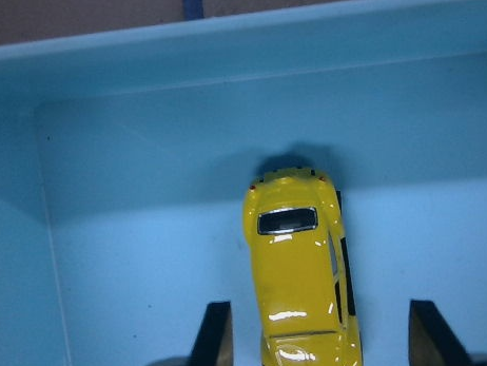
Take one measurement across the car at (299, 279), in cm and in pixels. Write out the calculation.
Physical size ≈ 4.5 cm
Endpoints: (254, 286), (349, 273)
Size in pixels = sqrt((349 - 254)^2 + (286 - 273)^2) = 96 px
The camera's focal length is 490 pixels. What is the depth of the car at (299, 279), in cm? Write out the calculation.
Distance = focal length * physical size / size in pixels = 490 * 4.5 / 96 = 23.0 cm
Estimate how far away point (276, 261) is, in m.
0.212
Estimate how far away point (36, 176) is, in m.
0.252
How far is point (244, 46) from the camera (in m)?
0.168
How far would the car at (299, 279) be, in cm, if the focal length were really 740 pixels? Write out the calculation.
Distance = focal length * physical size / size in pixels = 740 * 4.5 / 96 = 34.7 cm
